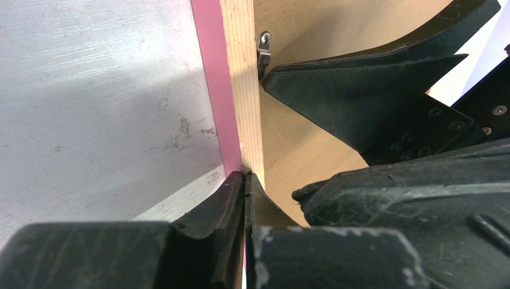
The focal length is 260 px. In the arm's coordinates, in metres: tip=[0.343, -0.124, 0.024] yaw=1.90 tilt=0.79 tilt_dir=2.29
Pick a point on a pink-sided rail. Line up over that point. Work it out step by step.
Pink-sided rail: pixel (207, 16)
Spot straight below the gripper: (227, 164)
Error right in the picture ≈ -0.009 m
Error up in the picture ≈ 0.084 m
Picture right, in the arm's axes = (cos(yaw), sin(yaw)) = (cos(1.90), sin(1.90)) = (-0.323, 0.946)
Picture up, in the arm's axes = (-sin(yaw), cos(yaw)) = (-0.946, -0.323)
Move = error right × picture right + error up × picture up = -0.009 × (-0.323, 0.946) + 0.084 × (-0.946, -0.323) = (-0.077, -0.036) m
Goal = tip + move = (0.343, -0.124) + (-0.077, -0.036) = (0.266, -0.160) m
Length of the move = √((-0.077)² + (-0.036)²) = 0.085 m
Lined up before moving (within 0.02 m)? 0.085 ≥ 0.02, so no
